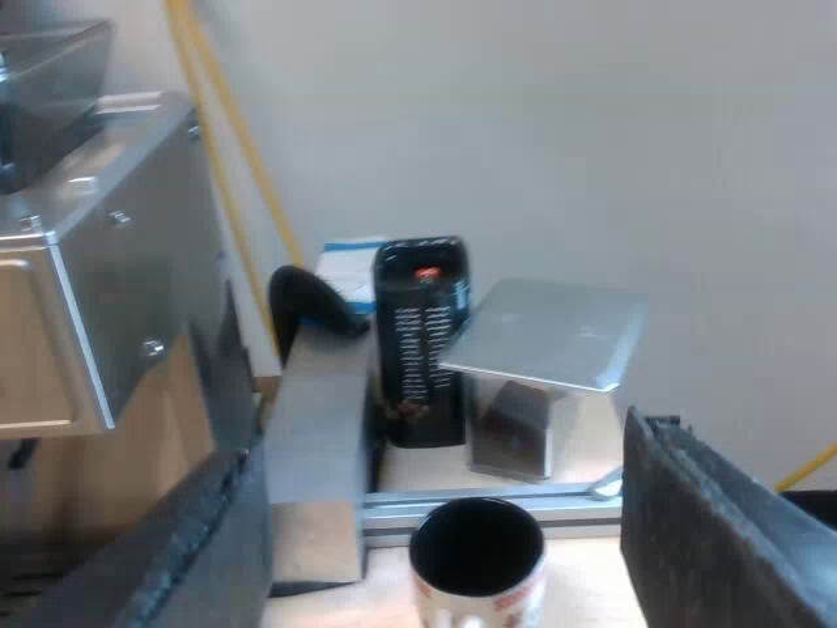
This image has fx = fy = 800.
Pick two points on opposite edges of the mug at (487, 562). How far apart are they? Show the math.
Real span ≈ 7.9 cm
Edge pixels: (409, 562), (547, 562)
Span in pixels = 547 - 409 = 138 px
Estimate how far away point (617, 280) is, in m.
1.132
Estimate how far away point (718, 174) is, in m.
1.056
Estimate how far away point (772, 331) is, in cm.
116.2
